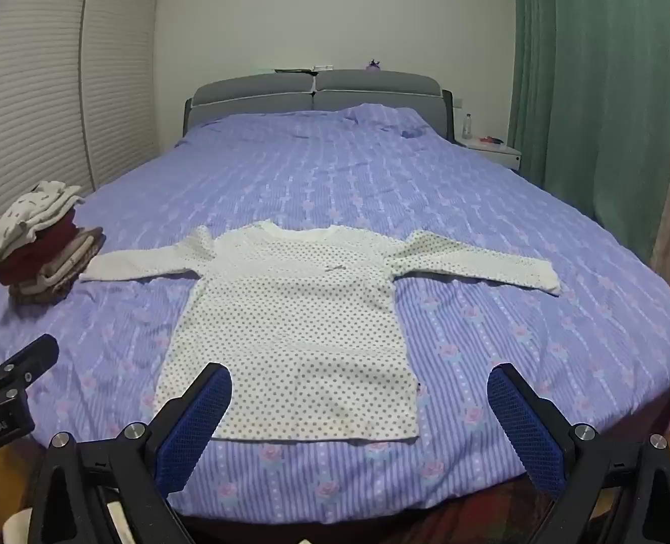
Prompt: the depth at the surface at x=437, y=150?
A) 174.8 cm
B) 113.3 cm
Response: B)

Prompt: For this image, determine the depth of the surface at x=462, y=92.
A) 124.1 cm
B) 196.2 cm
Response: B)

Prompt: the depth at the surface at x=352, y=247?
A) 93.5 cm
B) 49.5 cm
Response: B)

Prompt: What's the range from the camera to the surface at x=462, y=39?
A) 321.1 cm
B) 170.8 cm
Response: B)

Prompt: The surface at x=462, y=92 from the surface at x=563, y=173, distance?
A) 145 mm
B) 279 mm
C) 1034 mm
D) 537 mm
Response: C)

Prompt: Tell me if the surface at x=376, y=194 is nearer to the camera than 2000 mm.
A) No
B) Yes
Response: B)

